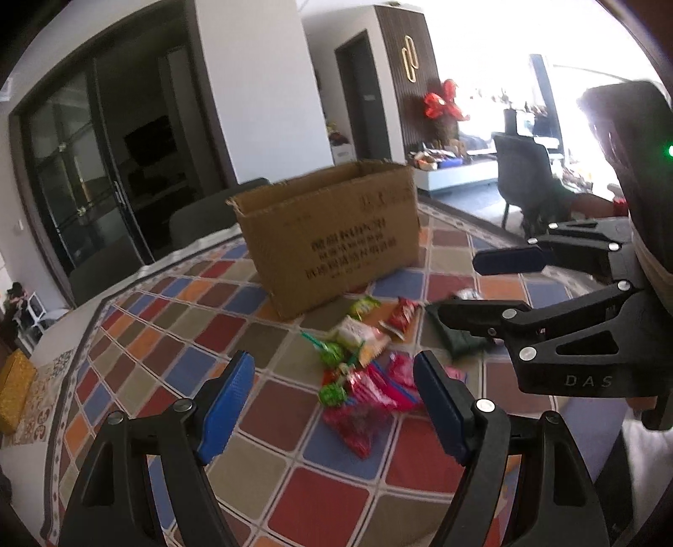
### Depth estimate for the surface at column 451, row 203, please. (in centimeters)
238.7 cm

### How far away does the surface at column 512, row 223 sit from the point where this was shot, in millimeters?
1867 mm

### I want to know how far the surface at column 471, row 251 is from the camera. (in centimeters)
39.0 cm

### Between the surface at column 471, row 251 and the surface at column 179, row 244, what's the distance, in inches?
31.0 in

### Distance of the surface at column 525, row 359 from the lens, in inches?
2.8 in

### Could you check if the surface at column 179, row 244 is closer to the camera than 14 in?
Nope

